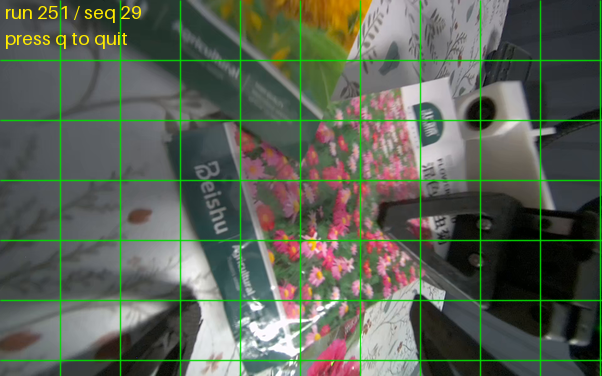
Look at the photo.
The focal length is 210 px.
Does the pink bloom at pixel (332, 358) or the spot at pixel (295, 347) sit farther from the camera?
pink bloom at pixel (332, 358)
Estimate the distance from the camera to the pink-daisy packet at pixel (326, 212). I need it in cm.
11.3
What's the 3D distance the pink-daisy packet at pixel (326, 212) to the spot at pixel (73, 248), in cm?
9.7
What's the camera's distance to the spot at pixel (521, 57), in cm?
32.2
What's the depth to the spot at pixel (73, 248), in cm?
6.6
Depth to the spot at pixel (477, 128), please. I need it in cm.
15.2
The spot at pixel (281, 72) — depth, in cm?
9.2
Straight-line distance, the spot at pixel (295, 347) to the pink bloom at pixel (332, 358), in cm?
10.5
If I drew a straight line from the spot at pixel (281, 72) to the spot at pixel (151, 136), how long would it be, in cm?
5.6
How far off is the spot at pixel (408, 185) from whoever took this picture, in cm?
13.6
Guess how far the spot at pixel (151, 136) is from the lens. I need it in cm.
7.4
